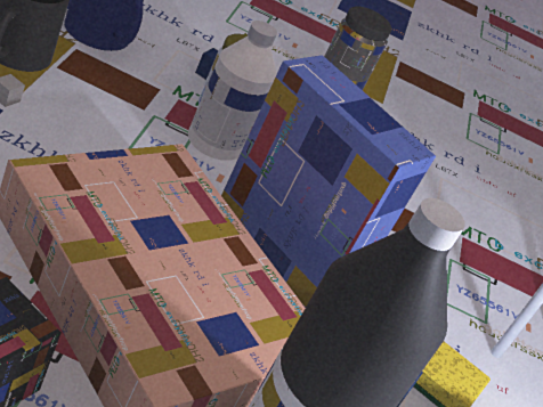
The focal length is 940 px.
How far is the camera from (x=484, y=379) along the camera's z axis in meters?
0.922

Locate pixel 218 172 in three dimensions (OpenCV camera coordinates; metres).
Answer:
(-0.060, -0.035, 1.058)

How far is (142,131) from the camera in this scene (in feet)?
3.484

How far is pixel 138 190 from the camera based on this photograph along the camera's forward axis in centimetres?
88.1

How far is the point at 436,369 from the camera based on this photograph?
0.906 metres

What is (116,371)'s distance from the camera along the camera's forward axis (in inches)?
29.01

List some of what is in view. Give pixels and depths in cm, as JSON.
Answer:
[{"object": "block", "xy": [7, 90], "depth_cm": 99.1}]

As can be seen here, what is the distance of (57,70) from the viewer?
3.578ft

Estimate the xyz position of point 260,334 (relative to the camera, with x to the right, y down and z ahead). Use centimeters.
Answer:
(-0.9, 11.1, 79.9)

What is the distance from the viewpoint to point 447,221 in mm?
566

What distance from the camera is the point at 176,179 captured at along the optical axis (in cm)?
91.6
